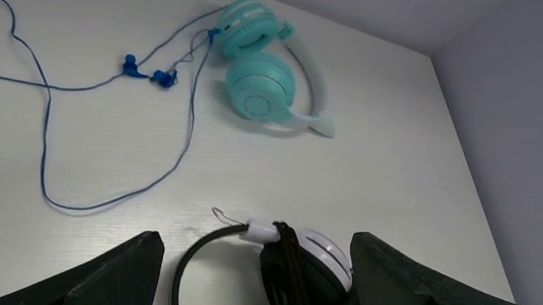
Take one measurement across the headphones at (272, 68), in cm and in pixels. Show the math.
Actual size ~ 16.0 cm
Edge pixels: (257, 0), (285, 126)
Size in pixels = sqrt((285 - 257)**2 + (126 - 0)**2) = 129 px
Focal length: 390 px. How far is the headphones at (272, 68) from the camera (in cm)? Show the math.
Distance = focal length * actual size / size in pixels = 390 * 16.0 / 129 = 48.4 cm
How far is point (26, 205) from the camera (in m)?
0.335
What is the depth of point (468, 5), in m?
0.735
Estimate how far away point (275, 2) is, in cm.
62.7
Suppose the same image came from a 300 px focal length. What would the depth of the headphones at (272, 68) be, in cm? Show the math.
Distance = focal length * actual size / size in pixels = 300 * 16.0 / 129 = 37.2 cm
